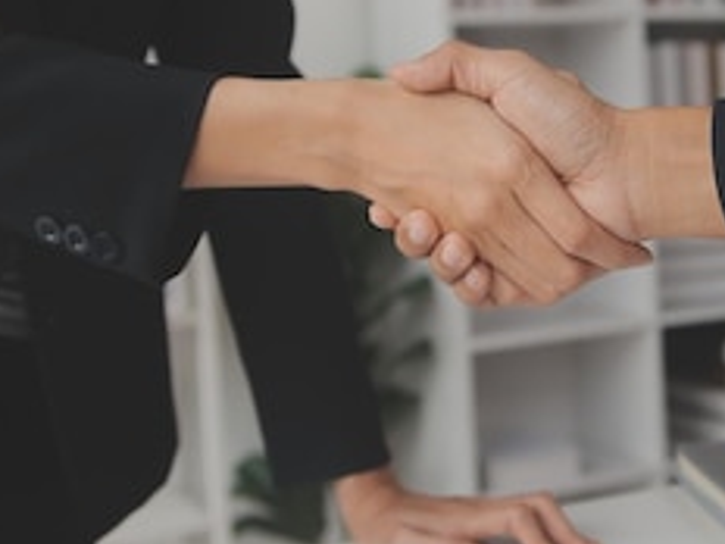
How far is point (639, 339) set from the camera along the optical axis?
3586 mm

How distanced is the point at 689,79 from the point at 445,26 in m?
0.77

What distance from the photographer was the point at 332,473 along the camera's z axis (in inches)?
47.3

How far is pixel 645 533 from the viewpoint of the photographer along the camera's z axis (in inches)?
44.7

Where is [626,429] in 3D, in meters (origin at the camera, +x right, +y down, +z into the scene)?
(0.69, 0.41, 3.68)

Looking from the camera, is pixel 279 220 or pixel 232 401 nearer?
pixel 279 220

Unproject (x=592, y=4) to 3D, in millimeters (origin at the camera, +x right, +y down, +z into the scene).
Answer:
(597, -698, 3617)

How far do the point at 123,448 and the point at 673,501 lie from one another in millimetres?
479

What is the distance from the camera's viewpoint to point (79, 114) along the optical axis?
3.30 feet

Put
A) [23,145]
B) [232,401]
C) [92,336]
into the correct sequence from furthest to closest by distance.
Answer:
1. [232,401]
2. [92,336]
3. [23,145]

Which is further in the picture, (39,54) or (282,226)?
(282,226)

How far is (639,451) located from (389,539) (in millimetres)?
2600

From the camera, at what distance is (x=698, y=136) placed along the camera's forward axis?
3.48ft

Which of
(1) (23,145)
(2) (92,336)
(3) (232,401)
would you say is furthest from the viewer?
(3) (232,401)

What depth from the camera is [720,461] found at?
1209 mm

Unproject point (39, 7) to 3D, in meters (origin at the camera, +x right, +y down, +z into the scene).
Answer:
(-0.27, -0.23, 1.25)

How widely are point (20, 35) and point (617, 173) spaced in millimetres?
477

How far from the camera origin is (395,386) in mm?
3447

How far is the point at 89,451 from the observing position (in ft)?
4.04

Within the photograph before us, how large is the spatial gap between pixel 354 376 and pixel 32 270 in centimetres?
28

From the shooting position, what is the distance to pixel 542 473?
352 cm

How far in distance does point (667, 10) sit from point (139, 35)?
2.45m
